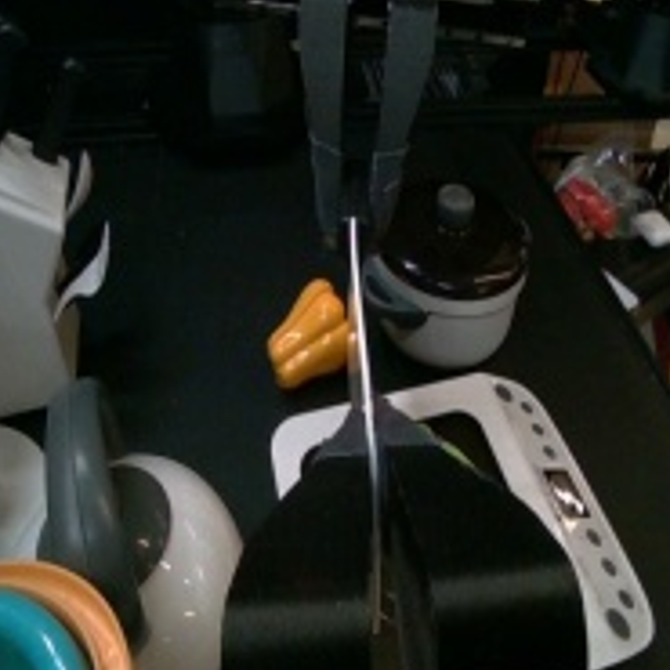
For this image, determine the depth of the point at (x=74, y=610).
It's roughly 184 mm from the lens.

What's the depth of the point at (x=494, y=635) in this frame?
Roughly 72 mm.

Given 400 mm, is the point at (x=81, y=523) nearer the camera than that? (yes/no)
Yes.

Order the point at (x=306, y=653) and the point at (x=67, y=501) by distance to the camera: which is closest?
Looks like the point at (x=306, y=653).

